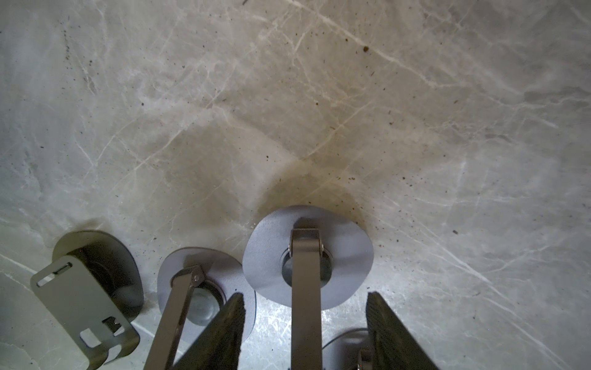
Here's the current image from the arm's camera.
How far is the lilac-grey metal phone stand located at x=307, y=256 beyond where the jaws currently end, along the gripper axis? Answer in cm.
About 2.3cm
